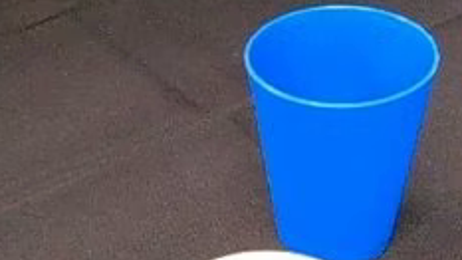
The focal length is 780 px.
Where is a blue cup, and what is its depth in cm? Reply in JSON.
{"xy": [340, 74], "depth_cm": 29.5}
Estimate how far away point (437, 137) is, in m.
0.351
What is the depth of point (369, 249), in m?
0.287
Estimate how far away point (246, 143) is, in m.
0.357
